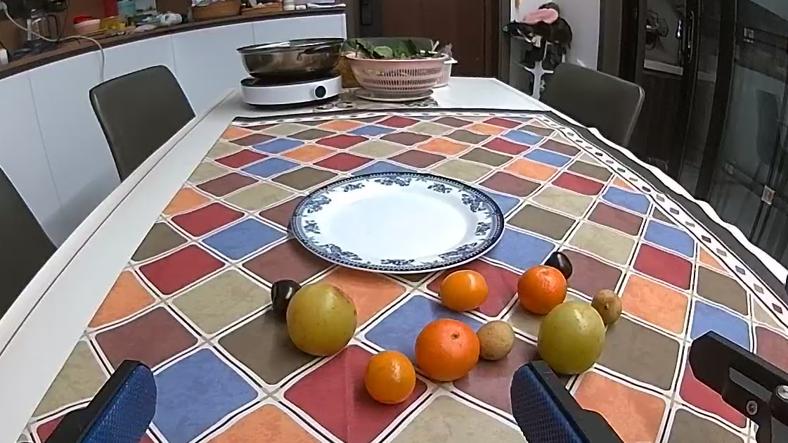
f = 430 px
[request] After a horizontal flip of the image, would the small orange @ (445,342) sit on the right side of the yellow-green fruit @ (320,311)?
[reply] no
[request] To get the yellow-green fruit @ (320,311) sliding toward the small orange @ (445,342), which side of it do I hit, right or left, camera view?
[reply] left
